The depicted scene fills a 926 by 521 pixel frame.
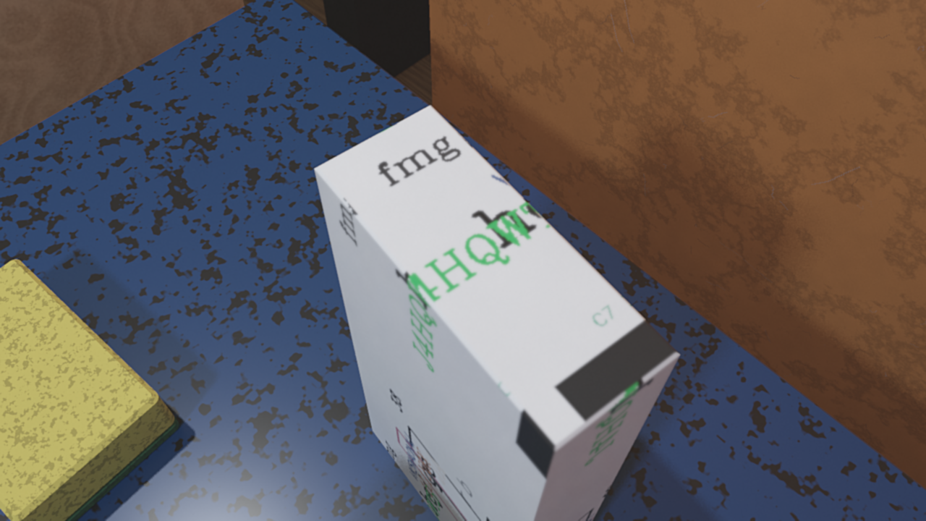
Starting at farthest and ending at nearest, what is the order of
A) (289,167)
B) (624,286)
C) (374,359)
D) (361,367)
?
1. (289,167)
2. (624,286)
3. (361,367)
4. (374,359)

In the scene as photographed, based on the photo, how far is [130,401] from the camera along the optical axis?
334 millimetres

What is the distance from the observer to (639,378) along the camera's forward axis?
177 mm

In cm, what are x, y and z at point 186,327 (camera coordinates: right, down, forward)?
(-13.3, 3.2, 39.0)

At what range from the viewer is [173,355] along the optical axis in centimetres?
38.2

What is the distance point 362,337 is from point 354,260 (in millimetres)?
54

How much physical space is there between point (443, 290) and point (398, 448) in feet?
0.522

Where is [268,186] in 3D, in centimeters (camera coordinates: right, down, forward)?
(-10.4, -4.0, 43.7)

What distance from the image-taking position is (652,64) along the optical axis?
52.4 centimetres

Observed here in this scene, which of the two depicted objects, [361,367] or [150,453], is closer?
[361,367]

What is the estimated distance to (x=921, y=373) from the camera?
514 mm

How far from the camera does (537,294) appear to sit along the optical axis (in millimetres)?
188

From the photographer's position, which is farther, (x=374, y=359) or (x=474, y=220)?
(x=374, y=359)

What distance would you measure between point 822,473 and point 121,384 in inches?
11.88

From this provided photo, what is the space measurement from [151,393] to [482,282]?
0.669ft

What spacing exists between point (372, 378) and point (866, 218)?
327 mm

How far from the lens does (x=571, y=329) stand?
7.23 inches

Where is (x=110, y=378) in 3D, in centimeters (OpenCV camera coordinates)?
(-14.7, 4.9, 33.9)

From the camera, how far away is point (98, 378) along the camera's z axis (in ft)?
1.113

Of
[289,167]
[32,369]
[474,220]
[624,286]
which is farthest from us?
[289,167]

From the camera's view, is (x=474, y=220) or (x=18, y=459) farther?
(x=18, y=459)

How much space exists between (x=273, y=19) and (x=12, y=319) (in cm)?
24.6

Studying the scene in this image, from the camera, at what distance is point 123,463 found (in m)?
0.343
